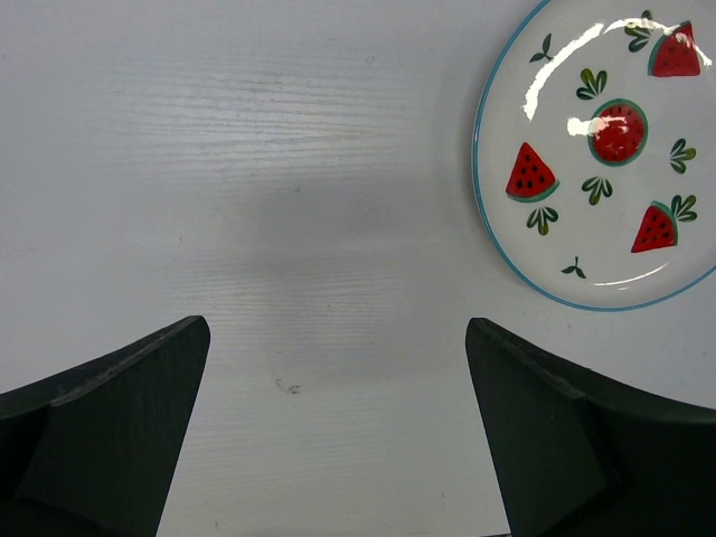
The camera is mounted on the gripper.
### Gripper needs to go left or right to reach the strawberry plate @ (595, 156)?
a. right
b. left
a.

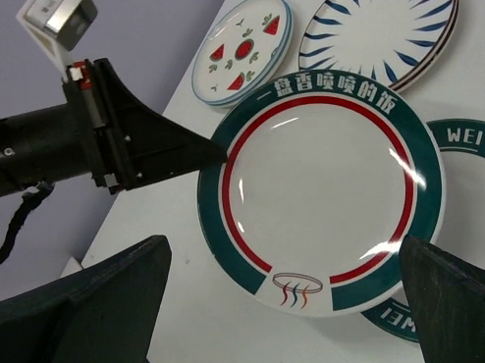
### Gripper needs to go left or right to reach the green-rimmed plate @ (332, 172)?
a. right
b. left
a.

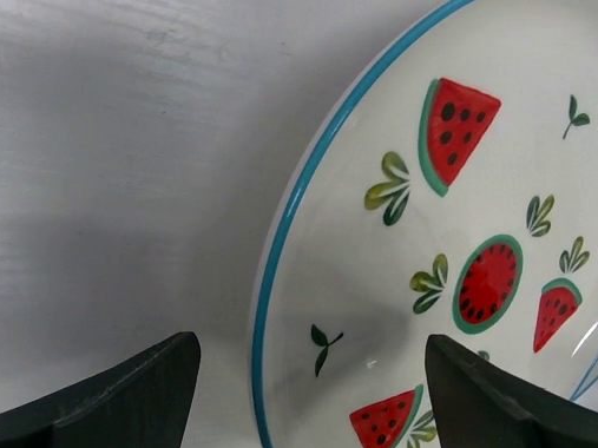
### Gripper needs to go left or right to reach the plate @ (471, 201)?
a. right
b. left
a.

